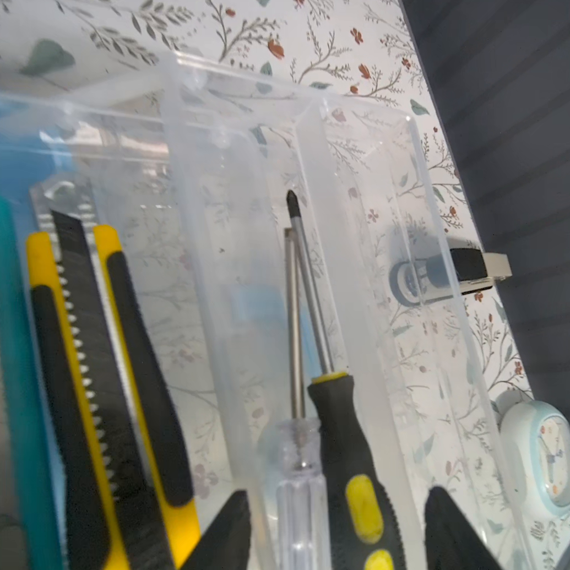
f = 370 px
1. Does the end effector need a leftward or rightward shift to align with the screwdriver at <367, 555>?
Right, judging by the image.
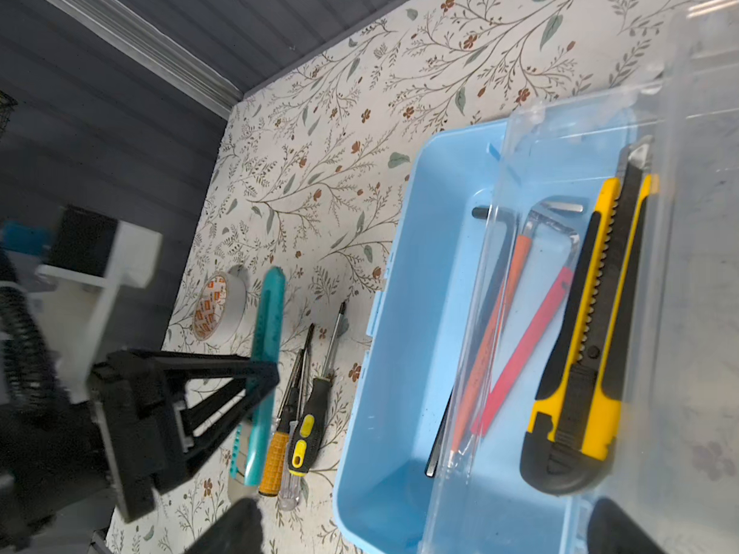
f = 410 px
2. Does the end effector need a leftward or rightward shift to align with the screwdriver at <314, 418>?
Left, judging by the image.
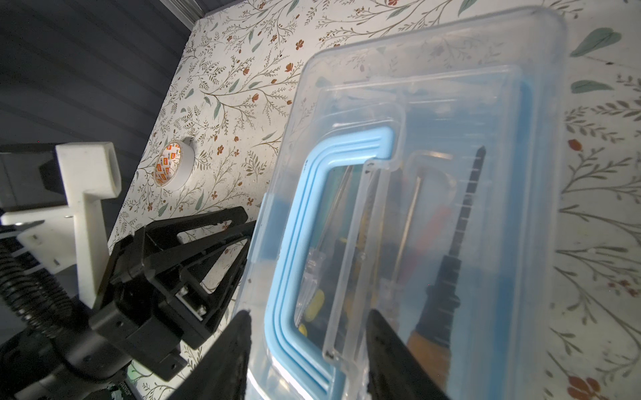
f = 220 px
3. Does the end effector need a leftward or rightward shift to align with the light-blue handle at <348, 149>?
Right, judging by the image.
